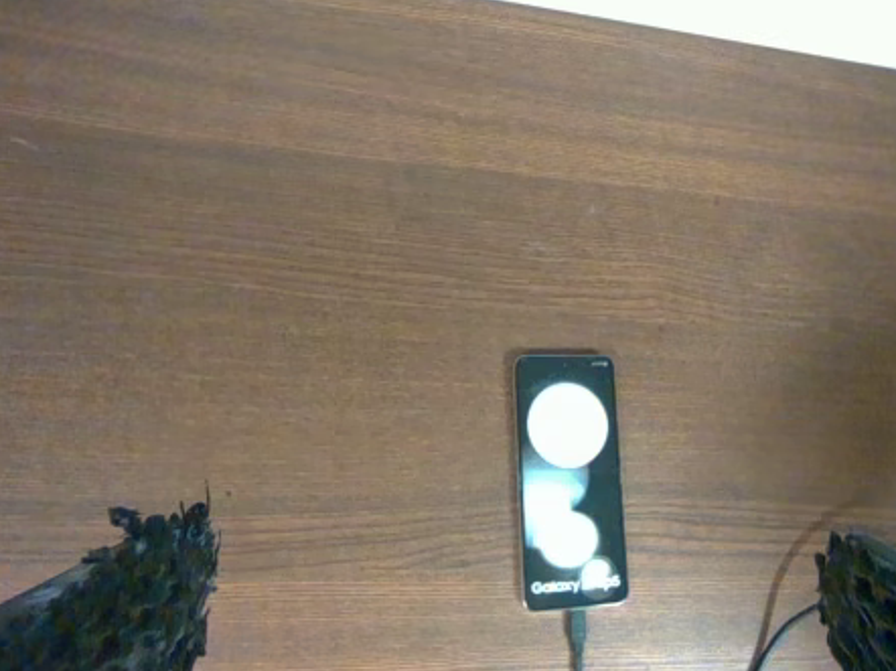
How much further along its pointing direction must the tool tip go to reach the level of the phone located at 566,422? It's 30.5 centimeters.
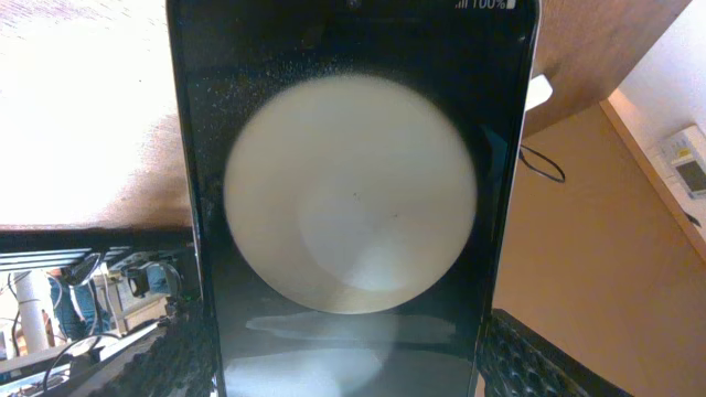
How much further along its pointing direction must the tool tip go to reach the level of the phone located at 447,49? It's 0.5 centimeters.
